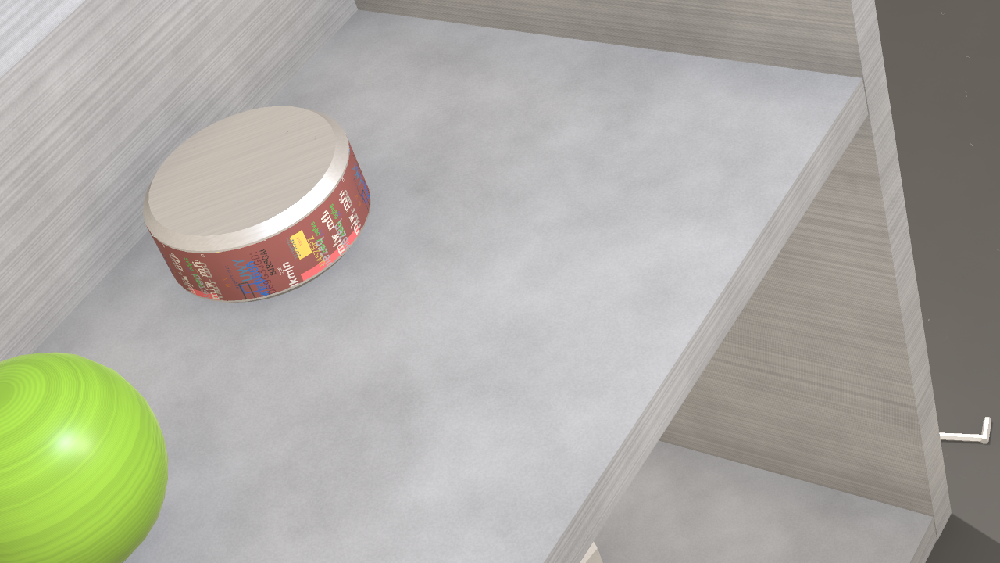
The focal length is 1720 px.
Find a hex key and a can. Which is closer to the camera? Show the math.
Hex key: at (970, 437), depth ~ 88.3 cm
Can: at (257, 204), depth ~ 64.8 cm
Depths: 64.8 < 88.3
Answer: can
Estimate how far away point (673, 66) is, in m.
0.700
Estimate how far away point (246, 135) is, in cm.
68.3
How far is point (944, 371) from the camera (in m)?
0.925
